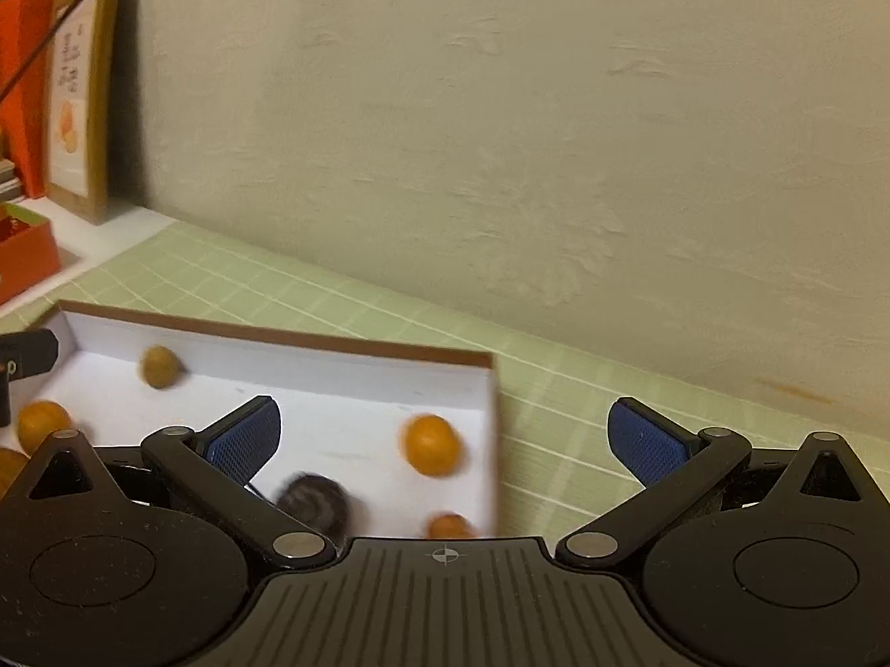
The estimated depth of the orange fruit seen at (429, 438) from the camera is 255 millimetres.
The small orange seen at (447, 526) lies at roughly 212 millimetres from the camera.
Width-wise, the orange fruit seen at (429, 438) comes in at 31 millimetres.
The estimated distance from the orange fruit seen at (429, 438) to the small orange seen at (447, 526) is 53 millimetres.
